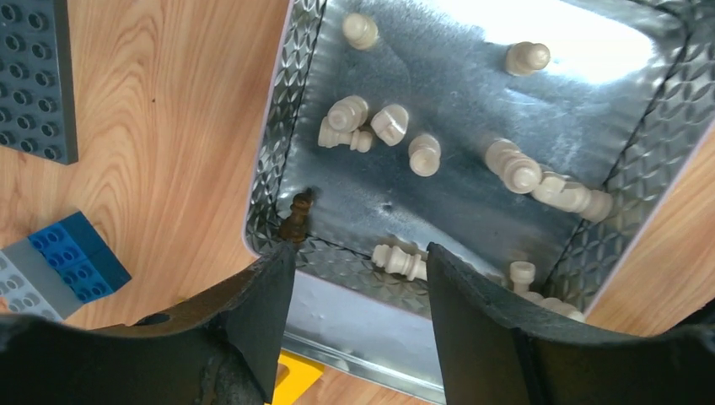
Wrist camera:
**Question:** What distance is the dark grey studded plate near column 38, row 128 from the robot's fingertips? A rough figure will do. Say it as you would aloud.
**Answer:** Twenty-four centimetres

